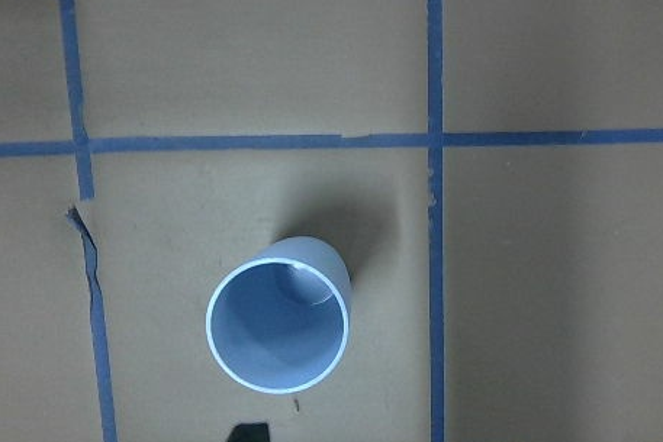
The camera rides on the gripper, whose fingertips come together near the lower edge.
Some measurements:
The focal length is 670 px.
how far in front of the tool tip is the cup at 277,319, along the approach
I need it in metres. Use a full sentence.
The approach-axis offset between the TCP and the cup at 277,319 is 0.262 m.

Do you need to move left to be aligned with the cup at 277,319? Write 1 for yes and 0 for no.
1

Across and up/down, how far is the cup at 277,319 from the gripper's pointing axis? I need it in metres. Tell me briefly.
Move 0.102 m left and 0.047 m down.

